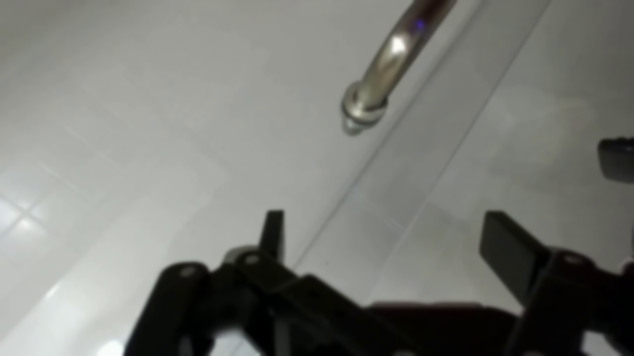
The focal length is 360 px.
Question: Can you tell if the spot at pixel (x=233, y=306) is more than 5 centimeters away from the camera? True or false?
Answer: True.

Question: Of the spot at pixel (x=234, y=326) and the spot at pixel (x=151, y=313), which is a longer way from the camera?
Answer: The spot at pixel (x=234, y=326).

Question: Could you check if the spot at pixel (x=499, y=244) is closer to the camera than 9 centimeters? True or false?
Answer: False.

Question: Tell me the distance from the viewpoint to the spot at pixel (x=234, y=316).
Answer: About 11.5 centimeters.

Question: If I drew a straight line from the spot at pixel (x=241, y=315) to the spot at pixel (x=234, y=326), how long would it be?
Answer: About 0.4 centimeters.

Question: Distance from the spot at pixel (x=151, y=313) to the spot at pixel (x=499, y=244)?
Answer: About 12.9 centimeters.

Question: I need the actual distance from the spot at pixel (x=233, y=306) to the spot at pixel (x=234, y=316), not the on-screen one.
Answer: About 0.4 centimeters.

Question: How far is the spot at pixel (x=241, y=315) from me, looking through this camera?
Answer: About 11.5 centimeters.

